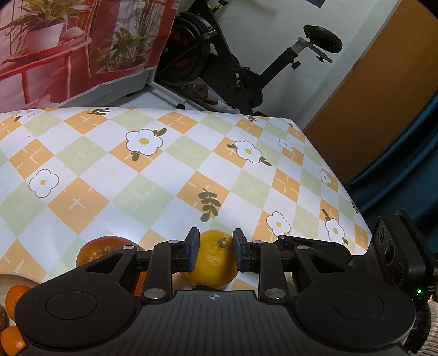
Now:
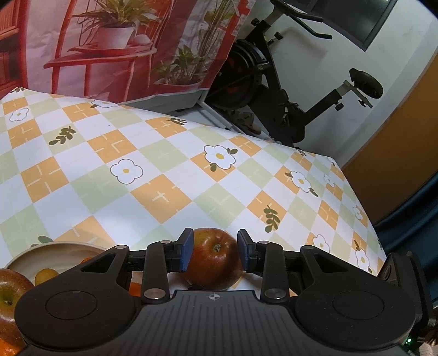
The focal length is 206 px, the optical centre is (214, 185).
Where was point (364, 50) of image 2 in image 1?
[319, 6]
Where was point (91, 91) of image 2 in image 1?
[32, 97]
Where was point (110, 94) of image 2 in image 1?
[52, 95]
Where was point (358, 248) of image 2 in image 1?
[328, 218]
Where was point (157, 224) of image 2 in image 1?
[75, 236]
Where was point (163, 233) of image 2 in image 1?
[81, 245]
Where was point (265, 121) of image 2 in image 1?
[220, 90]
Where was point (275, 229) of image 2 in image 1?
[214, 215]
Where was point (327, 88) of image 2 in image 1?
[282, 47]
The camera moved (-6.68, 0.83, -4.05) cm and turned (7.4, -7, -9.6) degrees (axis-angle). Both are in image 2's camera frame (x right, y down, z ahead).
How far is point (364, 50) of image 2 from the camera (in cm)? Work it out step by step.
In image 1: (319, 6)
Lens distortion: too large to triangulate
Estimated depth: about 80.4 cm
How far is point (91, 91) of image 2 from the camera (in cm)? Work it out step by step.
In image 1: (32, 97)
Lens distortion: too large to triangulate
Estimated depth: about 60.1 cm
